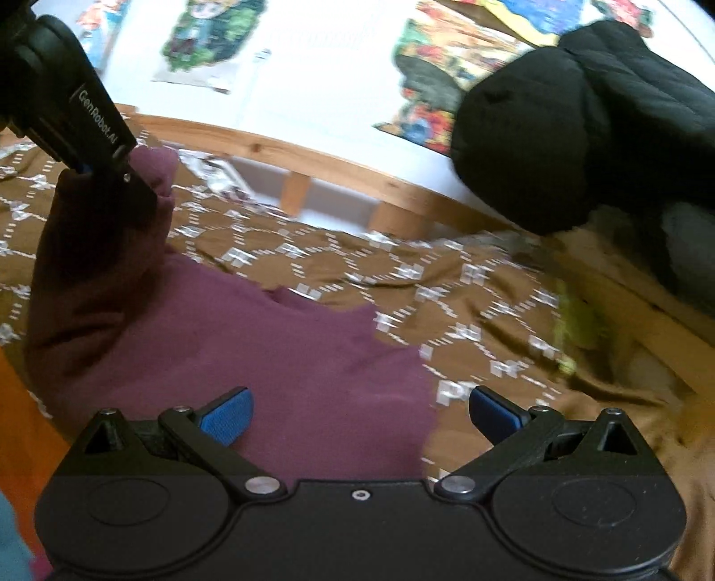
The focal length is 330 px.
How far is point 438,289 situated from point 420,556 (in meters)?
0.399

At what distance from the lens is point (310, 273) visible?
421 mm

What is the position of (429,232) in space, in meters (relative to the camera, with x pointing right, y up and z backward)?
(0.135, 0.151, -0.652)

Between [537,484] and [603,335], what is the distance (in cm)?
45.3

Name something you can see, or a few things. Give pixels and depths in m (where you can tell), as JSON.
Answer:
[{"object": "garment", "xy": [277, 357]}, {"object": "wooden bed rail", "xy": [339, 165], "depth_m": 0.610}, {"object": "black padded jacket", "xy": [581, 125], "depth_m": 0.291}]

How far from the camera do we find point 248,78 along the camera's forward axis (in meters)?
0.597

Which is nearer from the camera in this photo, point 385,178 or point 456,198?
point 385,178

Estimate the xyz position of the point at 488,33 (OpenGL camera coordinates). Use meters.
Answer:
(0.290, 0.628, -0.529)

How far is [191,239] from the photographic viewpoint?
418 millimetres

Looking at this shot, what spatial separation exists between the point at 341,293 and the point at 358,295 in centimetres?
2.2

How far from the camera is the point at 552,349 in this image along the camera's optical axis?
32.0 cm

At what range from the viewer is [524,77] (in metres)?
0.320

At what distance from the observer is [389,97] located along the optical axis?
612 millimetres

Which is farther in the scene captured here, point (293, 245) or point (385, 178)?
point (385, 178)

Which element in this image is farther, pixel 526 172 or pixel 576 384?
pixel 526 172

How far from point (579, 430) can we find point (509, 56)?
32.26 inches

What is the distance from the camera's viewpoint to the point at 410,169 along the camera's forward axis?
0.667m

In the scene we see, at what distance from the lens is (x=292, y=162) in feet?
2.004
